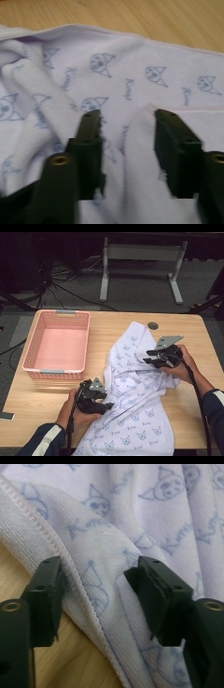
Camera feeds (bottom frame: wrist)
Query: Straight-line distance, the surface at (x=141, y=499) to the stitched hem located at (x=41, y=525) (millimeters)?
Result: Straight line: 78 millimeters.
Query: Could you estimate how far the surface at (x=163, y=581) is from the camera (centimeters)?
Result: 8.3 centimeters from the camera.
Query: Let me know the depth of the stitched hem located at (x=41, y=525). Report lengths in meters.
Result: Maybe 0.094 meters.
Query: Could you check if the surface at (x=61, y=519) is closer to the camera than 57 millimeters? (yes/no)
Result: no
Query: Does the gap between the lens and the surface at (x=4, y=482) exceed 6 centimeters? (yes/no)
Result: yes
